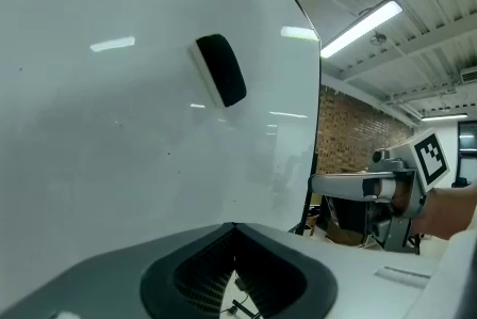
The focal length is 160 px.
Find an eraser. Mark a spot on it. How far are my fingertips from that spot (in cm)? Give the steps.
Where the fingertips would meet: at (245, 222), depth ~ 11.0 cm
Eraser: at (220, 69), depth ~ 23.1 cm
Ahead = object depth - fingertip depth = 23.1 - 11.0 = 12.1 cm
Right of the fingertips ~ -2.9 cm
Down from the fingertips ~ -17.4 cm
Straight-line distance = sqrt(ahead**2 + right**2 + down**2) = sqrt(12.1**2 + (-2.9)**2 + (-17.4)**2) = 21.4 cm
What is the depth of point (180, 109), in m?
0.223
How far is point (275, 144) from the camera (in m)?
0.424
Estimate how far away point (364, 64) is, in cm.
244.5
